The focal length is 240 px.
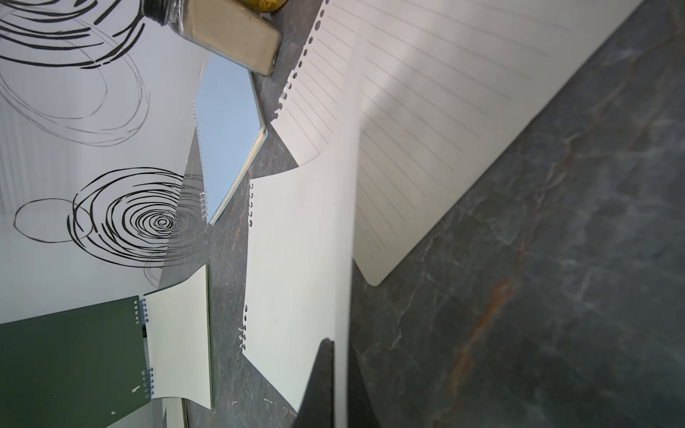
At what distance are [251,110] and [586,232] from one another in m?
0.28

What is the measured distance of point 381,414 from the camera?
0.421ft

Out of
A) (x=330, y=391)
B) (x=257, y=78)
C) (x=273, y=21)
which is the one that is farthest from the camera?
(x=257, y=78)

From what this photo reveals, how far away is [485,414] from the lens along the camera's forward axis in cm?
9.4

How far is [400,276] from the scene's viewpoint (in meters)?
0.13

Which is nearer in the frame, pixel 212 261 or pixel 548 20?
pixel 548 20

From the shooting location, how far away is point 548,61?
8.7 centimetres

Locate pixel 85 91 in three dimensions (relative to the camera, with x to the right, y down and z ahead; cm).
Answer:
(-44.1, -20.1, 42.2)

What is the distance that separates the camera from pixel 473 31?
0.11 m

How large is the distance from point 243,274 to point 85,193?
51.6cm

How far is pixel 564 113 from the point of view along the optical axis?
83 millimetres

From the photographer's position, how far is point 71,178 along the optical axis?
0.49 m

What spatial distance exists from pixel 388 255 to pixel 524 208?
0.206 feet

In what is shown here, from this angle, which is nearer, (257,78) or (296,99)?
(296,99)

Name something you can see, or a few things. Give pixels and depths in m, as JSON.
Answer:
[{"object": "dark green notebook", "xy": [70, 351], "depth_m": 0.336}]

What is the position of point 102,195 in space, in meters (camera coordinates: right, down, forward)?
(-0.522, -0.037, 0.536)

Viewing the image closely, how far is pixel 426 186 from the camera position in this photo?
0.386 ft
